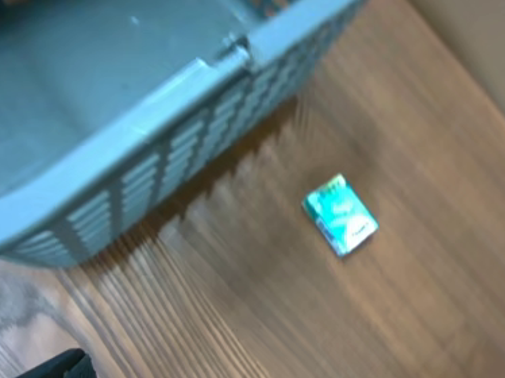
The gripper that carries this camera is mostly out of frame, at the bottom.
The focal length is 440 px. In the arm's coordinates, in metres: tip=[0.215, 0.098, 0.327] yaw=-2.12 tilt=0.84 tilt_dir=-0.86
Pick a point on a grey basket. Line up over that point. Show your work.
Grey basket: at (64, 107)
Where the gripper would land: (190, 368)
Error right in the image ≈ -0.142 m
Error up in the image ≈ 0.233 m
Image right, in the arm's axes = (cos(yaw), sin(yaw)) = (cos(-2.12), sin(-2.12)) = (-0.522, -0.853)
Image up, in the arm's axes = (-sin(yaw), cos(yaw)) = (0.853, -0.522)
Move = error right × image right + error up × image up = -0.142 × (-0.522, -0.853) + 0.233 × (0.853, -0.522) = (0.273, -0.001) m
Goal = tip + move = (0.215, 0.098) + (0.273, -0.001) = (0.488, 0.097) m
Length of the move = √(0.273² + (-0.001)²) = 0.273 m
Lined up to begin with (within 0.02 m)? 0.273 ≥ 0.02, so no
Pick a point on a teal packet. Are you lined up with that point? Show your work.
Teal packet: at (339, 215)
Where the gripper would land: (190, 368)
Error right in the image ≈ 0.138 m
Error up in the image ≈ 0.157 m
Image right, in the arm's axes = (cos(yaw), sin(yaw)) = (cos(-2.12), sin(-2.12)) = (-0.522, -0.853)
Image up, in the arm's axes = (-sin(yaw), cos(yaw)) = (0.853, -0.522)
Move = error right × image right + error up × image up = 0.138 × (-0.522, -0.853) + 0.157 × (0.853, -0.522) = (0.062, -0.200) m
Goal = tip + move = (0.215, 0.098) + (0.062, -0.200) = (0.277, -0.102) m
Length of the move = √(0.062² + (-0.200)²) = 0.209 m
Lined up (within 0.02 m)? 0.209 ≥ 0.02, so no
